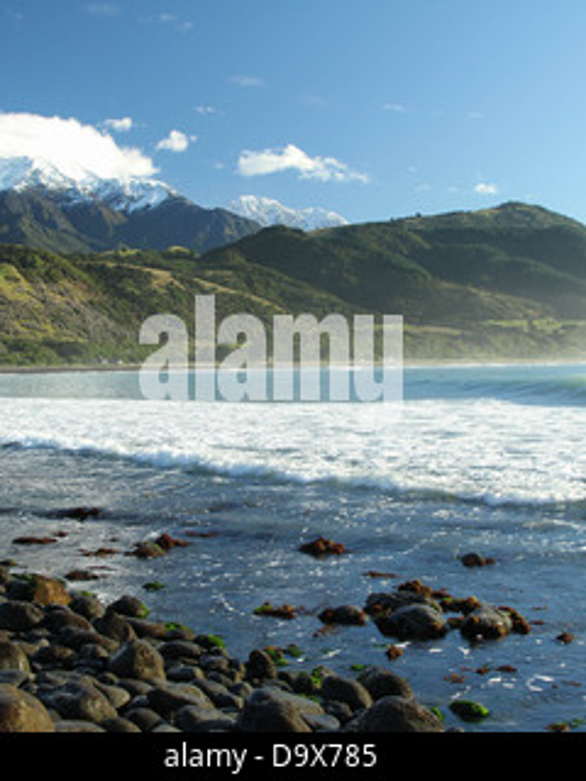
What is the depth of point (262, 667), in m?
7.15
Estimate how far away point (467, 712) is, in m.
6.39
